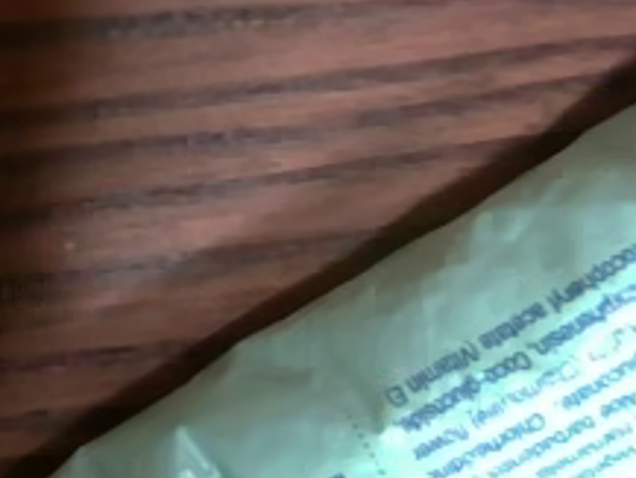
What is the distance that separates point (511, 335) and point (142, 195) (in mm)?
34

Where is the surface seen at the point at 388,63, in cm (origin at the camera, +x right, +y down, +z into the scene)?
(0.5, -1.5, 8.7)

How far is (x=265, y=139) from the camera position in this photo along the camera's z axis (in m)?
0.09

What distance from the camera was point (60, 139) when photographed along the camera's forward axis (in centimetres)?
7.7

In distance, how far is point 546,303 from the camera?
88mm

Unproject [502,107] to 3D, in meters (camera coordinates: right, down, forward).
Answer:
(0.016, -0.012, 0.093)

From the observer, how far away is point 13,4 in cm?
7.2

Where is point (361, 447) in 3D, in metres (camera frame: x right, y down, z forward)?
(0.004, 0.018, 0.085)

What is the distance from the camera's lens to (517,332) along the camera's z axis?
0.286 feet

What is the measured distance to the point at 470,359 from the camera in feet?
0.28

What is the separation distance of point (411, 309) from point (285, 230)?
0.043ft

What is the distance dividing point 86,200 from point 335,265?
2.5cm

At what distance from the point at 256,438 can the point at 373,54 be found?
1.36 inches

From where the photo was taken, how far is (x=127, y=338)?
3.40 inches

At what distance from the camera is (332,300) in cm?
9.1

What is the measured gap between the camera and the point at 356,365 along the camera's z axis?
0.285 ft

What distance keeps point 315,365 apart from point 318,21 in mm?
29
